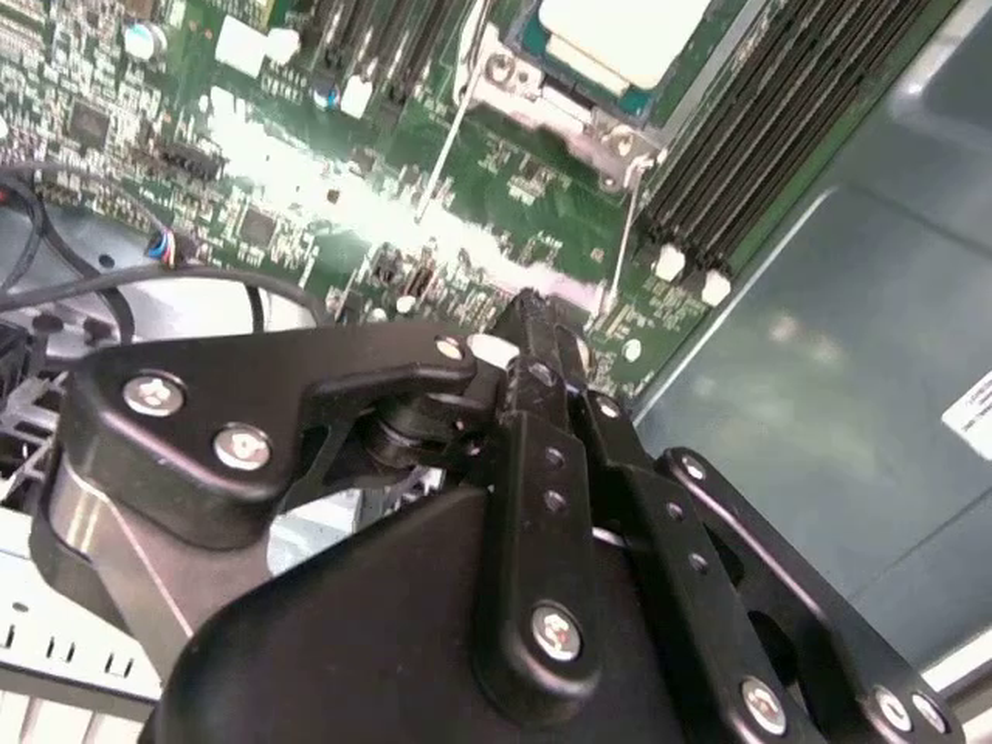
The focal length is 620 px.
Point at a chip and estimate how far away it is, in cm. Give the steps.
Pixel: (87, 123)
Edge pixels: (69, 119), (107, 131)
Size in pixels = sqrt((107 - 69)^2 + (131 - 119)^2) = 40 px
True size ≈ 1.2 cm
Depth = focal length * true size / size in pixels = 620 * 1.2 / 40 = 18.6 cm
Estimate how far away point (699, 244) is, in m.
0.217
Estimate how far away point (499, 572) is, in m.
0.068
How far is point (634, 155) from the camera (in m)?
0.202
